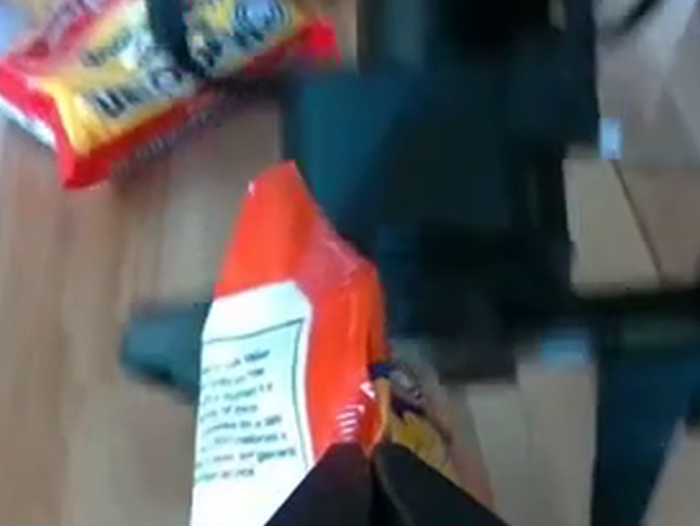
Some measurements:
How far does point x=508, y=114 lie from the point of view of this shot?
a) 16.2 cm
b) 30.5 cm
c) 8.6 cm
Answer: a
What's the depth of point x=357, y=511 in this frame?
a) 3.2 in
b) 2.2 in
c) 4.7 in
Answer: a
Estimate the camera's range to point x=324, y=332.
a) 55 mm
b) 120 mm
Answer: b
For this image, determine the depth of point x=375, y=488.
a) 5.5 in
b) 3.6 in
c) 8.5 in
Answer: b
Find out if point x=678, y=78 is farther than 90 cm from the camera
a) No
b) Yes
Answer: a
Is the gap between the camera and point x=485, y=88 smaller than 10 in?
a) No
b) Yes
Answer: b
